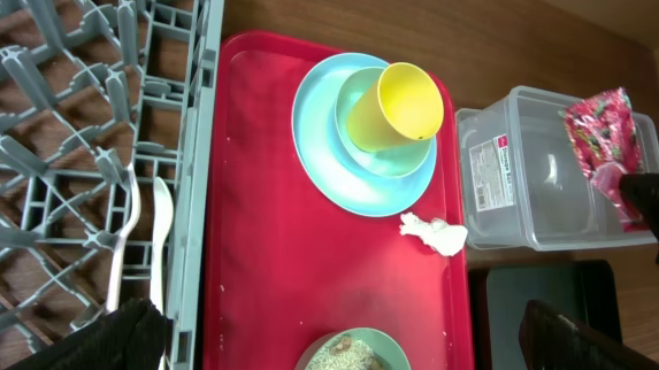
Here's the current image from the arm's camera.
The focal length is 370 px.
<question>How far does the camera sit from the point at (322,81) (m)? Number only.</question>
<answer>0.406</answer>
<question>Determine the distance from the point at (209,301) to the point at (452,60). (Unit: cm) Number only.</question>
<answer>42.9</answer>
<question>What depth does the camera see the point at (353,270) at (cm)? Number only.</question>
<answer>39.2</answer>
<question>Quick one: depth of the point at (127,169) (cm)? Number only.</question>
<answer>30.4</answer>
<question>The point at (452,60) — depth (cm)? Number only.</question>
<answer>51.0</answer>
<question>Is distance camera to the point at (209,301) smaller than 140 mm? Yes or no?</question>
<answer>No.</answer>
